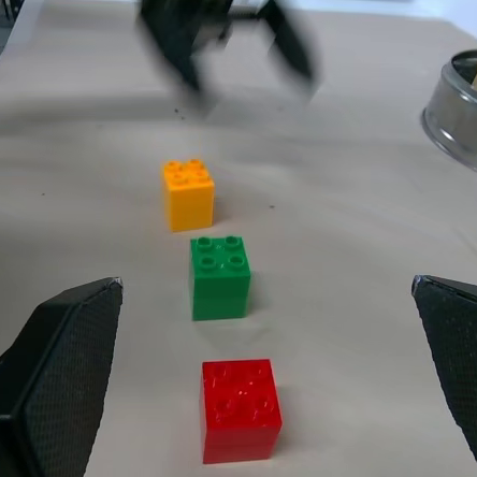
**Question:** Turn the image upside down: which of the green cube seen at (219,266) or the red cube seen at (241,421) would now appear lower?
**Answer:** The green cube

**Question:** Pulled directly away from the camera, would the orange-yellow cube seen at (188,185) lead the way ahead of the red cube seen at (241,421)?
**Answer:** Yes

